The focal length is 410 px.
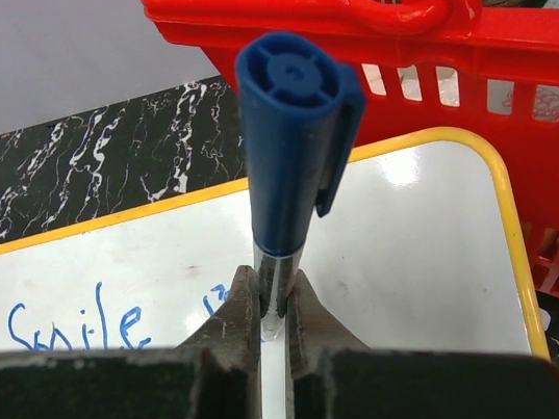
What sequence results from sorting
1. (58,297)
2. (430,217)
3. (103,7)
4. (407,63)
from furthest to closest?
(103,7) > (58,297) > (430,217) > (407,63)

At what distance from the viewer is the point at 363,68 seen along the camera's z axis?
17.3 centimetres

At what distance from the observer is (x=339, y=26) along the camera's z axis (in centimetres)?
13.9

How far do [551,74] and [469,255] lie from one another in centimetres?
7.4

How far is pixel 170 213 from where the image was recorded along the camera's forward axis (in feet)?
0.687

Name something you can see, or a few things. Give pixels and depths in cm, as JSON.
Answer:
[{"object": "blue-capped marker", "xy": [291, 131], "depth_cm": 4.8}]

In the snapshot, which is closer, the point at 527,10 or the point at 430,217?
the point at 527,10

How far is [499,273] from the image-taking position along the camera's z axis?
0.157 metres

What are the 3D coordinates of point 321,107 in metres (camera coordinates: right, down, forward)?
(0.005, -0.012, 0.049)

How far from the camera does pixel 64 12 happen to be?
498 millimetres

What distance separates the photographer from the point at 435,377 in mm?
32

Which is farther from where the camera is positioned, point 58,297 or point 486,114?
point 58,297

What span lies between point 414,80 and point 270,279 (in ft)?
0.382

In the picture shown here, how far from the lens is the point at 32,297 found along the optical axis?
0.236 metres

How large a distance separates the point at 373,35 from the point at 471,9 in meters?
0.030

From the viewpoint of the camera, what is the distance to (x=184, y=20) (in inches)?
7.13

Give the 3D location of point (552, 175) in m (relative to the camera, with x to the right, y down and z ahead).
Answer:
(0.113, -0.014, 0.167)

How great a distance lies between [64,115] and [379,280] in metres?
0.637
